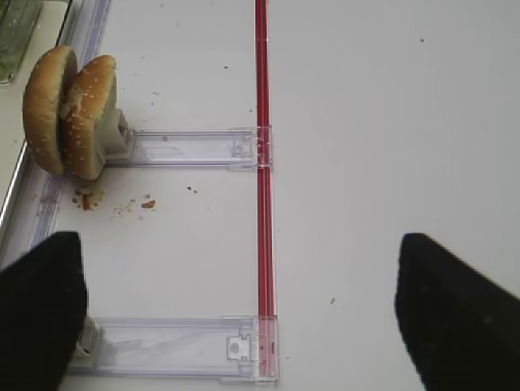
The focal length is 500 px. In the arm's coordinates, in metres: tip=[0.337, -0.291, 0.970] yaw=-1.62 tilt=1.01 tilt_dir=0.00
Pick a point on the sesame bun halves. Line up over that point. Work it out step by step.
Sesame bun halves: pixel (71, 113)
Going straight down, the gripper lands: below the picture
Gap right in the picture: about -0.123 m
Gap up in the picture: about 0.164 m
Picture right, in the arm's axes = (cos(yaw), sin(yaw)) = (cos(-1.62), sin(-1.62)) = (-0.049, -0.999)
Picture up, in the arm's axes = (-sin(yaw), cos(yaw)) = (0.999, -0.049)
Move = gap right * picture right + gap up * picture up = -0.123 * (-0.049, -0.999) + 0.164 * (0.999, -0.049) = (0.170, 0.115) m
Goal = tip + move = (0.337, -0.291) + (0.170, 0.115) = (0.507, -0.176) m
Distance to move = sqrt(0.170^2 + 0.115^2) = 0.205 m
Lined up before moving (within 0.02 m)? 0.205 >= 0.02, so no
